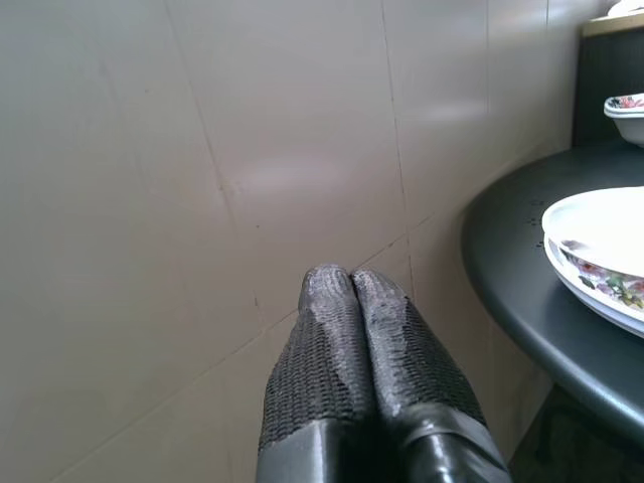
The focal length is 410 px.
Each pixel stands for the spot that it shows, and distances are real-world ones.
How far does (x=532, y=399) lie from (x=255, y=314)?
84.2cm

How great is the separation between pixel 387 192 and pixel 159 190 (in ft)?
0.739

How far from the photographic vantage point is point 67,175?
19.9cm

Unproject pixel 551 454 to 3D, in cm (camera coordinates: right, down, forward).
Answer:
(47.8, 45.2, 86.7)

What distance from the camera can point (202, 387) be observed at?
0.279 m

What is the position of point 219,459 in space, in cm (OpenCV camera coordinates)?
(-7.9, 16.1, 30.0)

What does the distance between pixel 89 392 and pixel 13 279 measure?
76 millimetres

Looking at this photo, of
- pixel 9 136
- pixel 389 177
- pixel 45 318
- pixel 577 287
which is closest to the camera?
pixel 9 136

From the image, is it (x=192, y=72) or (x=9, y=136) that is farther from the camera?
(x=192, y=72)

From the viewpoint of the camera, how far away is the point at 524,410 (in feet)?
2.864

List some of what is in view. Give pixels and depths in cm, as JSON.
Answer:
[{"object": "tiled wall", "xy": [200, 181], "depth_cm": 25.1}]

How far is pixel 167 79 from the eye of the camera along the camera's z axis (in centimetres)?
22.5

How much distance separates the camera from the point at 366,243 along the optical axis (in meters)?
0.386

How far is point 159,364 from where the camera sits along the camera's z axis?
253 mm

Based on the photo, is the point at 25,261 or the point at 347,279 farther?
the point at 25,261

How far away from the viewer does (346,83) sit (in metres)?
0.326

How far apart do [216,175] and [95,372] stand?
0.133 metres

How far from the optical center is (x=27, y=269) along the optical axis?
0.194 meters
